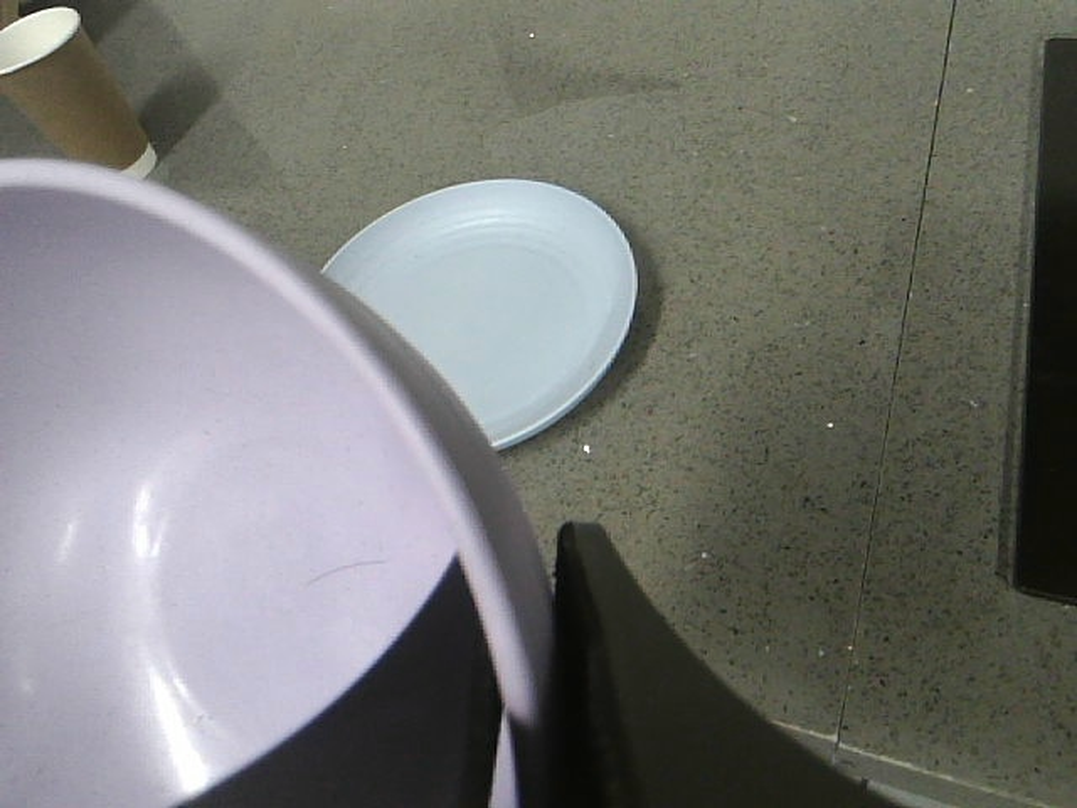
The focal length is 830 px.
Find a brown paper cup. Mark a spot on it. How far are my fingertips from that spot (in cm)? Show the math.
Where the fingertips would meet: pixel (542, 585), depth ≈ 12.0 cm
Brown paper cup: pixel (54, 74), depth ≈ 63.5 cm
Ahead = object depth - fingertip depth = 63.5 - 12.0 = 51.5 cm
Right of the fingertips ≈ -36.8 cm
Down from the fingertips ≈ -25.9 cm
Straight-line distance = √(ahead² + right² + down²) = √(51.5² + (-36.8)² + (-25.9)²) = 68.4 cm
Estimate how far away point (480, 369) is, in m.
0.495
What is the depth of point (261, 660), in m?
0.152
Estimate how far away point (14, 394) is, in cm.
14.7
